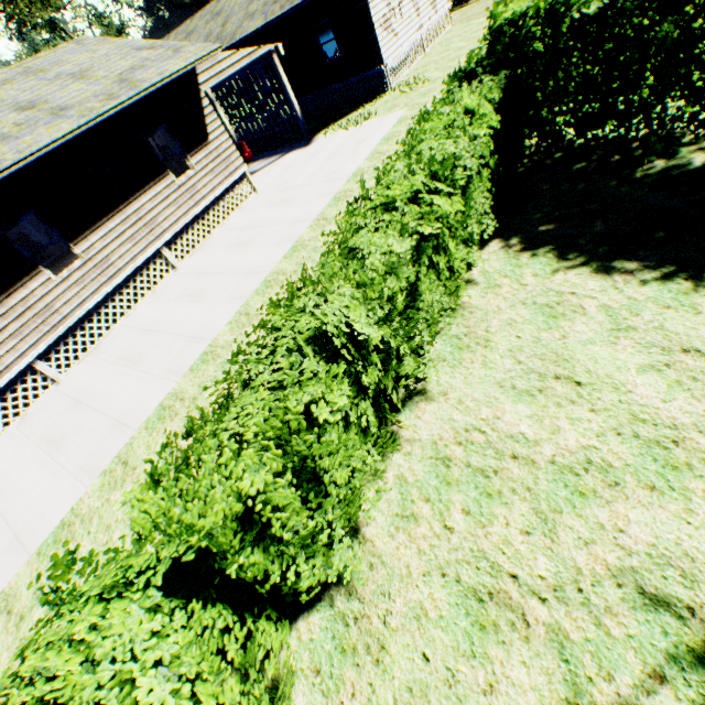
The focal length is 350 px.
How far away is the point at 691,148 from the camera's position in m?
6.39

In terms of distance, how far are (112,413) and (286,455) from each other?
7056mm

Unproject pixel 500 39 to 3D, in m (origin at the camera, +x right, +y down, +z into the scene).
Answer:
(2.87, -6.07, 6.83)

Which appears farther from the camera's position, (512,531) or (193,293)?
(193,293)

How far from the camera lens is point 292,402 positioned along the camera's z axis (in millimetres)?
3109

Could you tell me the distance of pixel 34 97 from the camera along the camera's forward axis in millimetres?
10234

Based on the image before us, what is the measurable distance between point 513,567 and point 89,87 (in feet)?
49.8

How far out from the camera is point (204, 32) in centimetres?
2141

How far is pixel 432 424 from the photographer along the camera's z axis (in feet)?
15.7

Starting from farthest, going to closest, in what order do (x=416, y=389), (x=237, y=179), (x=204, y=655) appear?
1. (x=237, y=179)
2. (x=416, y=389)
3. (x=204, y=655)

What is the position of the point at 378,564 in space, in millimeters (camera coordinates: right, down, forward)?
(288, 2362, 3926)

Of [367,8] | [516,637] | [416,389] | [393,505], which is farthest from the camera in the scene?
[367,8]

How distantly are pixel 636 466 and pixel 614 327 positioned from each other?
76.3 inches

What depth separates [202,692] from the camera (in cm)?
226

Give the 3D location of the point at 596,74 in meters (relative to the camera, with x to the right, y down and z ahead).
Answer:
(4.23, -4.82, 6.11)

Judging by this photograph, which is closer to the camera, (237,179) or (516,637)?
(516,637)

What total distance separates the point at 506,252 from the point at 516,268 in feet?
1.69

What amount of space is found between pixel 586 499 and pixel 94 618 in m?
4.31

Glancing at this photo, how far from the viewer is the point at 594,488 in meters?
3.62

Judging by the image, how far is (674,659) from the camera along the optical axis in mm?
2707

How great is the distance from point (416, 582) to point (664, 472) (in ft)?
8.88

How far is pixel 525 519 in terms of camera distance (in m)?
3.67

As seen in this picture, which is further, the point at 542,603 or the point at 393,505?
the point at 393,505
